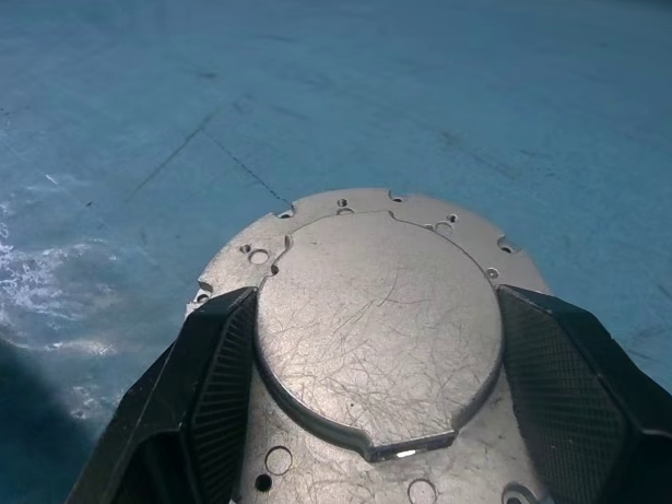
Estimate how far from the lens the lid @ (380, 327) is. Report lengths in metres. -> 0.094 metres
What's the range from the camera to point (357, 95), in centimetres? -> 24.1 centimetres
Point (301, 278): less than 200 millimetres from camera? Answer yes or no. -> Yes
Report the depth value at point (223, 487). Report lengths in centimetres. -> 7.2 centimetres
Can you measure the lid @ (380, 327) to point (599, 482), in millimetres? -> 45 millimetres
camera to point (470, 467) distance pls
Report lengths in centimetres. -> 8.0 centimetres
